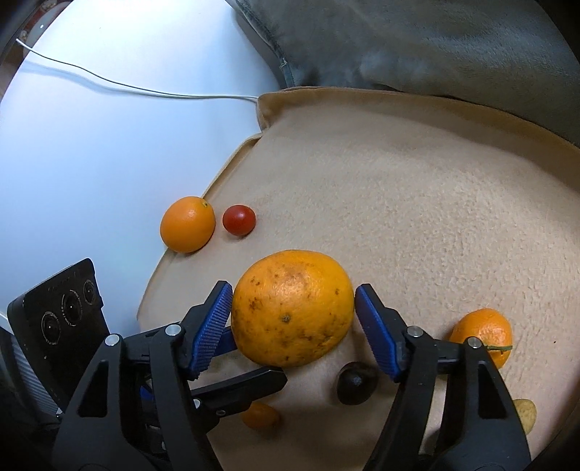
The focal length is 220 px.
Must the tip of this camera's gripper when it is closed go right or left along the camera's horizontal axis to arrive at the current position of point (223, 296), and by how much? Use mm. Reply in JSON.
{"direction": "left", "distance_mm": 35}

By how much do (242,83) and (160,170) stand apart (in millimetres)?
161

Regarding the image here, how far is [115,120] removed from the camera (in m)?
0.176

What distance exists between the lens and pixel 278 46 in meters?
0.217

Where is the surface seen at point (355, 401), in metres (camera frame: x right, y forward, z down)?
(0.035, 0.090, 0.093)

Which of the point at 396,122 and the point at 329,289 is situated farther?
the point at 396,122

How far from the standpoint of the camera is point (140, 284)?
28.4 centimetres

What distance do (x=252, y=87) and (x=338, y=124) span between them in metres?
0.145

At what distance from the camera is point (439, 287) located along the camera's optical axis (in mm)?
108

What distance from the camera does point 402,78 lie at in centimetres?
14.8

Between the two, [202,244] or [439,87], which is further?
[202,244]

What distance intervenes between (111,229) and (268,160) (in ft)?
0.752

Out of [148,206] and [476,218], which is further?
[148,206]

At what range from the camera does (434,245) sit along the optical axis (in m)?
0.119

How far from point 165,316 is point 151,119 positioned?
9.75 inches

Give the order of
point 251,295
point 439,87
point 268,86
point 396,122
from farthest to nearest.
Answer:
1. point 268,86
2. point 396,122
3. point 439,87
4. point 251,295

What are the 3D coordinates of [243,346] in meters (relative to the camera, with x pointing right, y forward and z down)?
(-0.025, 0.103, 0.061)

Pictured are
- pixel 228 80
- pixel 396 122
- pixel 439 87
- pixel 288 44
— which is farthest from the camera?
pixel 228 80

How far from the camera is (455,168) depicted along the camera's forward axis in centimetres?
12.7

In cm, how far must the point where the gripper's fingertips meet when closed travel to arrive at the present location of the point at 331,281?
3.1

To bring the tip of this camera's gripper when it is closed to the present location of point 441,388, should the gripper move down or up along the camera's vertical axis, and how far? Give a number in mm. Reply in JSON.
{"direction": "down", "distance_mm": 52}

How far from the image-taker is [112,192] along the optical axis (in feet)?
0.691

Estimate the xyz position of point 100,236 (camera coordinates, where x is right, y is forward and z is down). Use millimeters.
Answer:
(-255, 218, 10)

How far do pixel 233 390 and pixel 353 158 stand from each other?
0.193 metres

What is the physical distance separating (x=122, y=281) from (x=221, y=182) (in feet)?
0.714

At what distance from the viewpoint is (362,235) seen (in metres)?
0.153

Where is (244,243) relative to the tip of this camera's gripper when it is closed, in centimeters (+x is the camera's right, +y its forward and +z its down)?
(-4.7, 9.0, -2.2)
